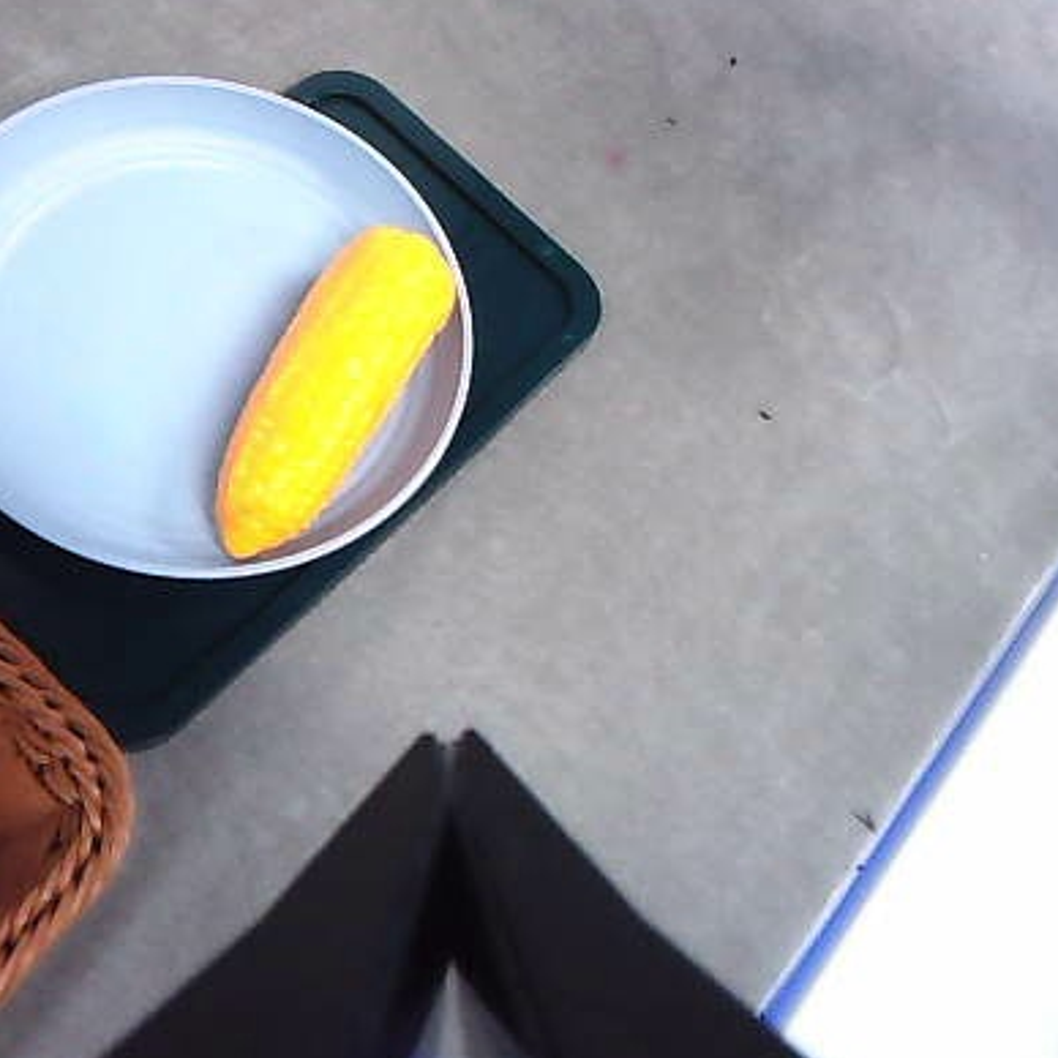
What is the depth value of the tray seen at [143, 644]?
Close to 42.3 centimeters.

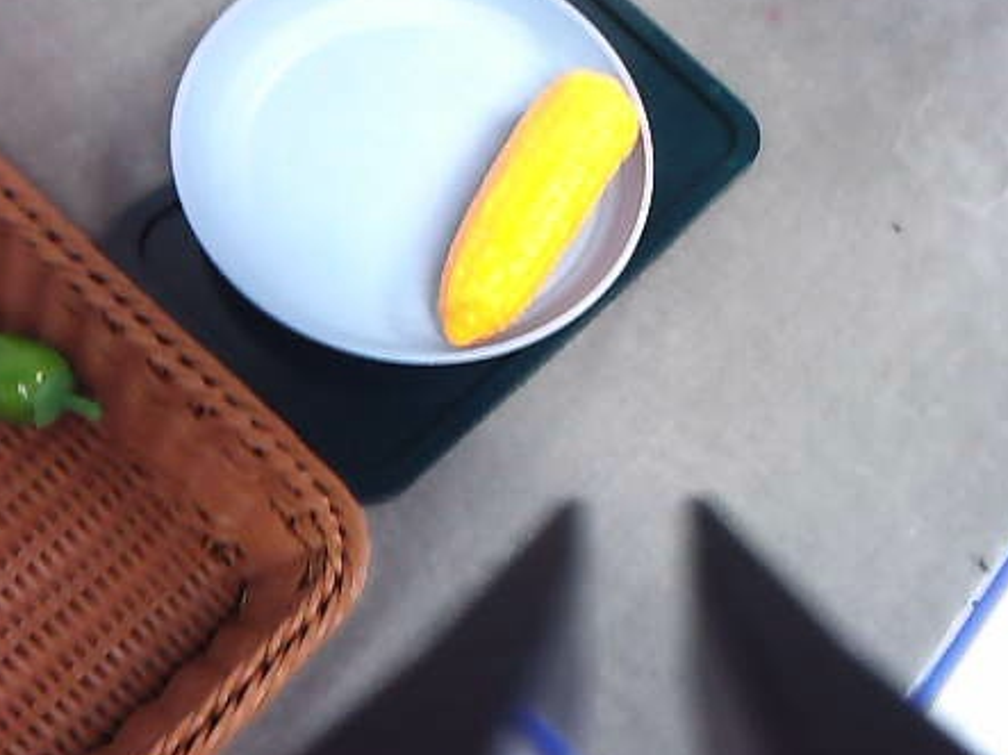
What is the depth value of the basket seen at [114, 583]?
Close to 36.9 centimeters.

